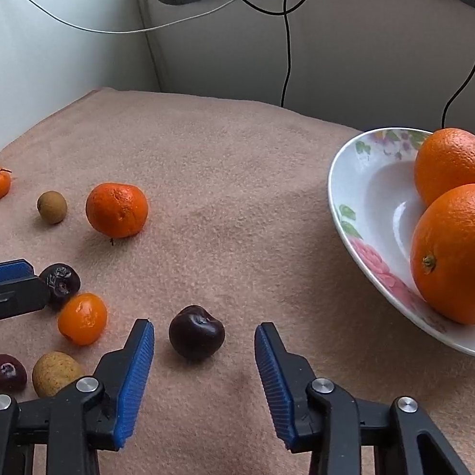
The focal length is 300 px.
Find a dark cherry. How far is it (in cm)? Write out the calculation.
Pixel: (196, 331)
Endpoints: (173, 317), (216, 351)
Size in pixels = sqrt((216 - 173)**2 + (351 - 317)**2) = 55 px
True size ~ 2.5 cm
Depth = focal length * true size / size in pixels = 300 * 2.5 / 55 = 13.6 cm
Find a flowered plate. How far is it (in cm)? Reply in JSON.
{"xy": [367, 220], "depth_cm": 14.8}
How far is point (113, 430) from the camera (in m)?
0.061
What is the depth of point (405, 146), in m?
0.171
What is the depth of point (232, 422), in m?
0.112
